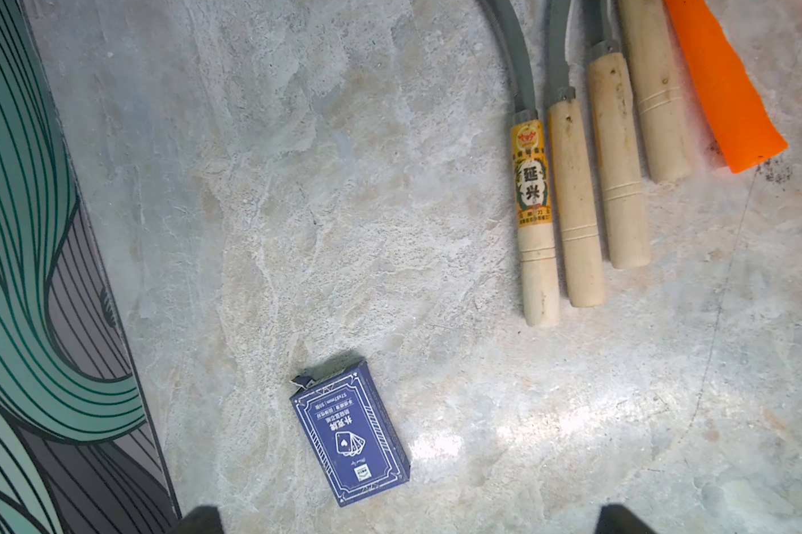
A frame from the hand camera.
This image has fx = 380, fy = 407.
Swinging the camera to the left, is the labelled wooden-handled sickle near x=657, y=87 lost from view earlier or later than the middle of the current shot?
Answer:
earlier
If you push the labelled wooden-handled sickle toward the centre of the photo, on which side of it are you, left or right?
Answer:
right
